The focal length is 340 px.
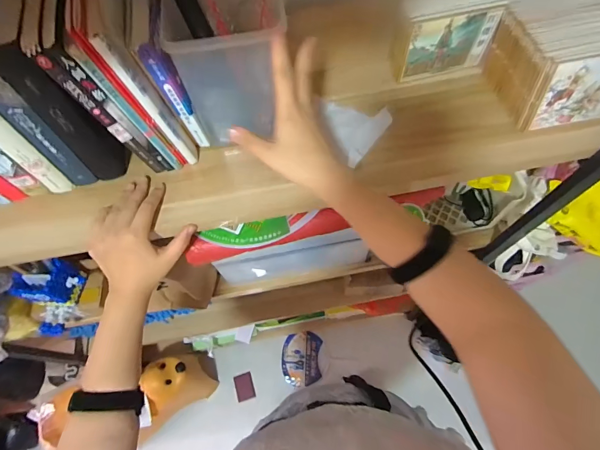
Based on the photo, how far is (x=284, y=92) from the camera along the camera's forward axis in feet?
1.152

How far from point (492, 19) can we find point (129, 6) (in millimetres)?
473

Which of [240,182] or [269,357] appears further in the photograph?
[269,357]

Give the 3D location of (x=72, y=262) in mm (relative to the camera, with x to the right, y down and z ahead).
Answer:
(-447, 74, 668)

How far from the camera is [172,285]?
0.688m

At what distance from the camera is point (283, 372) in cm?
148.6

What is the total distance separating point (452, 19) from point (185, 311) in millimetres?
999

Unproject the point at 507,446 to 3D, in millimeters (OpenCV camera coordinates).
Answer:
(151, 161, 247)

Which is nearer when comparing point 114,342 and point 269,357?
point 114,342

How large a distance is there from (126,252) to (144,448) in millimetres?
1312

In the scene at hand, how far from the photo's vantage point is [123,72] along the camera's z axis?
1.144ft

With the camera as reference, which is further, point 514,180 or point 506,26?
point 514,180

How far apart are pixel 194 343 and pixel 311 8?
1256 mm

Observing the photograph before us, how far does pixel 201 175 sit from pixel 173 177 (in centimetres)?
4.4

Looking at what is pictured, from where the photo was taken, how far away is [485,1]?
46.6cm

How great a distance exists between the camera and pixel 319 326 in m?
1.516

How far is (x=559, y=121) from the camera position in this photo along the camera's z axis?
1.560ft

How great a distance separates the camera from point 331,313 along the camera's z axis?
4.589 ft

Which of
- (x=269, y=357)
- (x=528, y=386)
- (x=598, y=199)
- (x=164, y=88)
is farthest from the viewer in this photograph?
(x=269, y=357)

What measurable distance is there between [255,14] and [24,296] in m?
0.645

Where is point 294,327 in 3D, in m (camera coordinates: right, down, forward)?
(-0.023, 0.465, 1.534)

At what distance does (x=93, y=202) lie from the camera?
500 mm

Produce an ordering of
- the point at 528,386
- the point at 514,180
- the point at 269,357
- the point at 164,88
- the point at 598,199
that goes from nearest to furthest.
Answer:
the point at 528,386 → the point at 164,88 → the point at 514,180 → the point at 598,199 → the point at 269,357
